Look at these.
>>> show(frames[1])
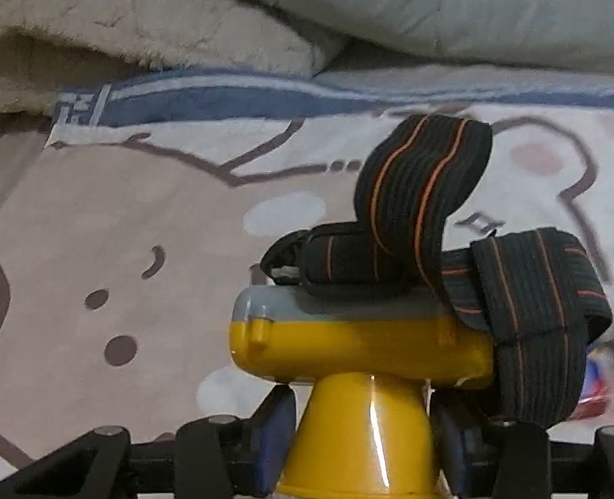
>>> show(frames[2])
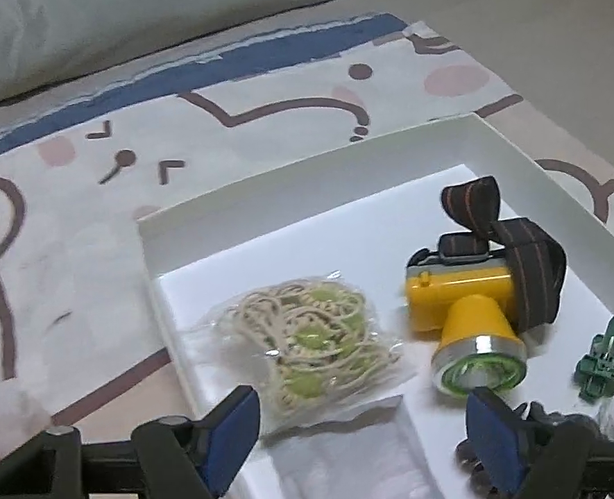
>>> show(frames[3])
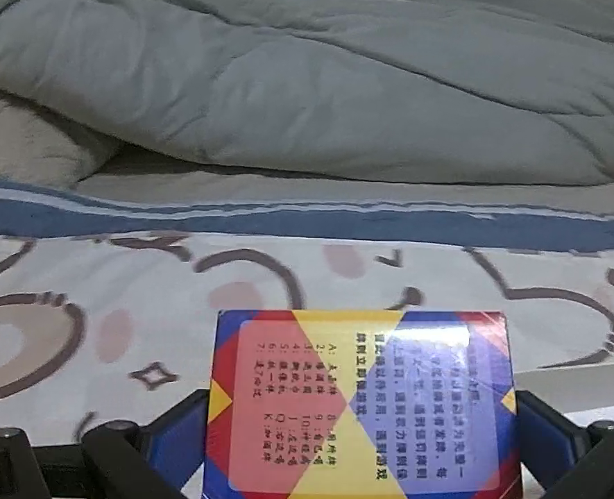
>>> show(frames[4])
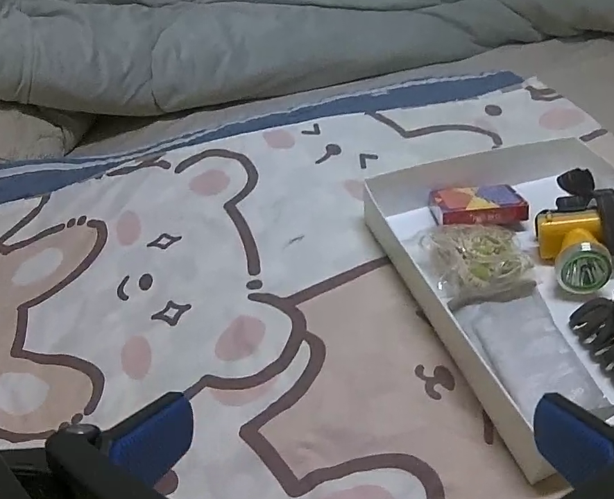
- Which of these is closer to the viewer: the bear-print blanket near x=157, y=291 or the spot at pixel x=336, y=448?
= spot at pixel x=336, y=448
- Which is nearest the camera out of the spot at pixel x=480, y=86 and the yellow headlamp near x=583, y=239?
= yellow headlamp near x=583, y=239
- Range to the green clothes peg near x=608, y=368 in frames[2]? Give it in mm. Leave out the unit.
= 262
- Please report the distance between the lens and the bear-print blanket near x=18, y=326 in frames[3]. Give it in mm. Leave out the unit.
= 392
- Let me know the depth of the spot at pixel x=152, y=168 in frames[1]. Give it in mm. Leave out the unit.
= 463
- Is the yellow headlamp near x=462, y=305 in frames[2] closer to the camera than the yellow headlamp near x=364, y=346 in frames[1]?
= No
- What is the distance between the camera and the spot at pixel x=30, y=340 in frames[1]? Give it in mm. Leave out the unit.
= 325
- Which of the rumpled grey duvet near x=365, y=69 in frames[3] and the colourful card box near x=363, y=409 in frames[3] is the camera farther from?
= rumpled grey duvet
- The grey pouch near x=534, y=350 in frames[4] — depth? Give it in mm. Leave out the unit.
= 354
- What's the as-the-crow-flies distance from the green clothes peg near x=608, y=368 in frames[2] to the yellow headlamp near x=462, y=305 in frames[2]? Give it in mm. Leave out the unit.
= 100
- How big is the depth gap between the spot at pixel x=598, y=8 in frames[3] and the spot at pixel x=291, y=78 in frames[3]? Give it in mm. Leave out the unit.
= 208
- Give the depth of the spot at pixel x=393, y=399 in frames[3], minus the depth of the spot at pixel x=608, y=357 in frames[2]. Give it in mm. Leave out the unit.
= -147
